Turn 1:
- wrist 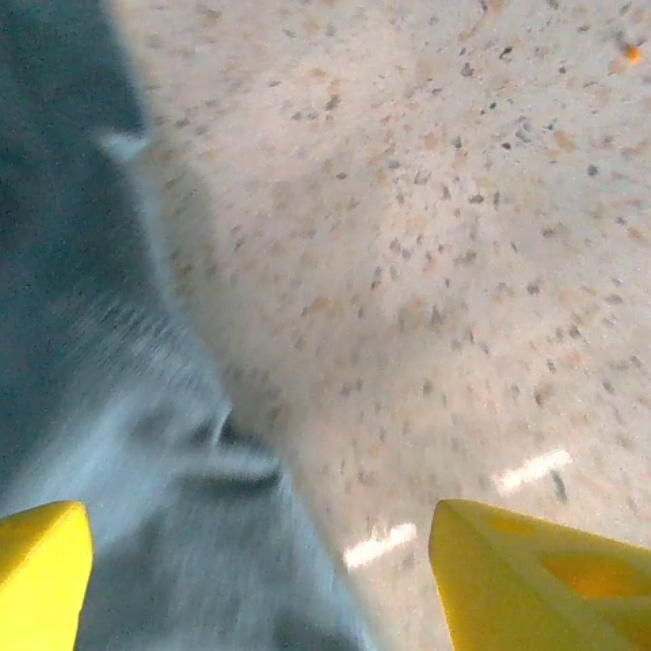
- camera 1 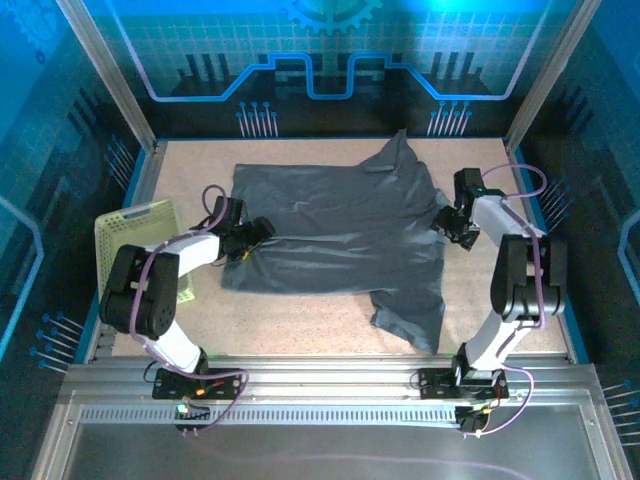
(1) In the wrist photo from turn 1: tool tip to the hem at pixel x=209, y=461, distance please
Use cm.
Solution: 4.8 cm
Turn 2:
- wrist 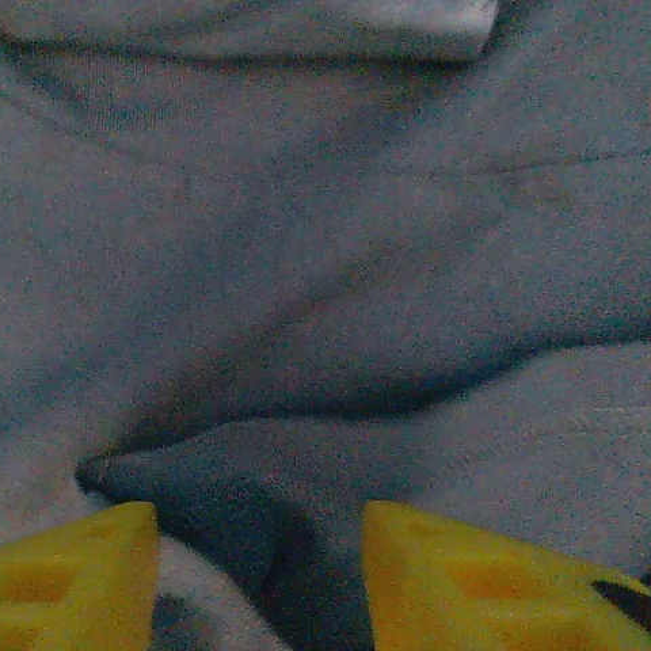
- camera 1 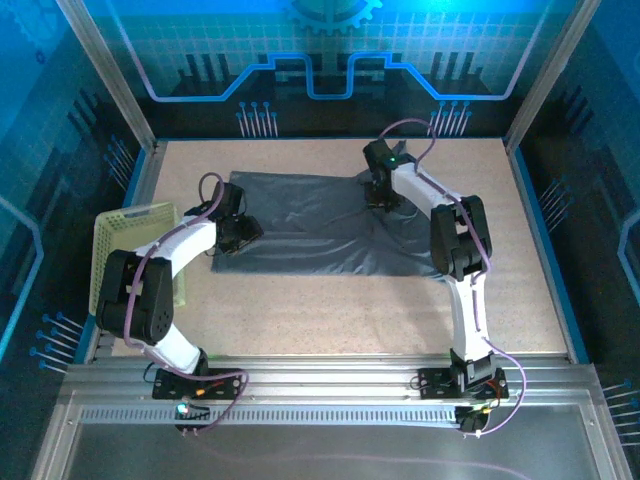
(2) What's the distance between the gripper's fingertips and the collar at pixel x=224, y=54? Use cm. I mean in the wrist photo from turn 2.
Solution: 9.7 cm
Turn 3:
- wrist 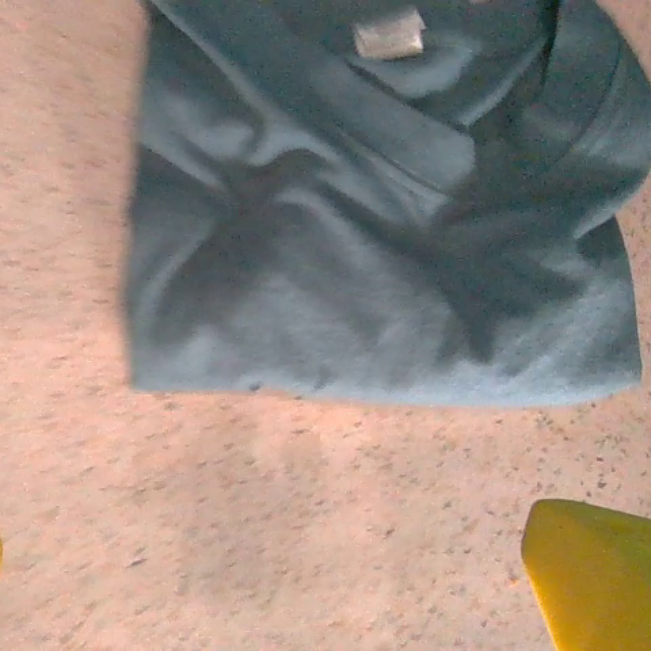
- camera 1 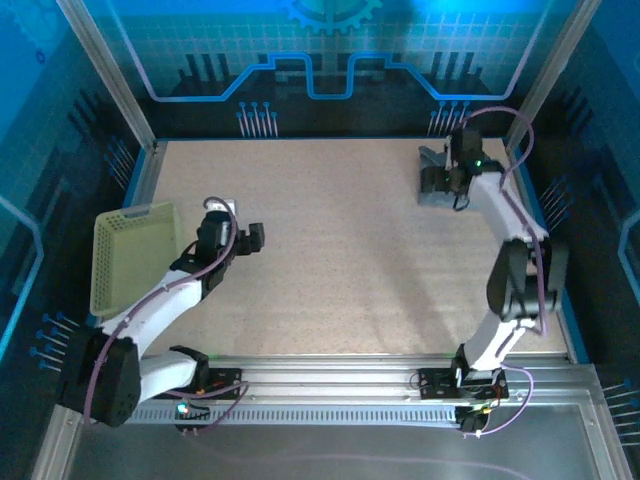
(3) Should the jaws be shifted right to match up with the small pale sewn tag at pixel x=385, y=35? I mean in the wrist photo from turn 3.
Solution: yes
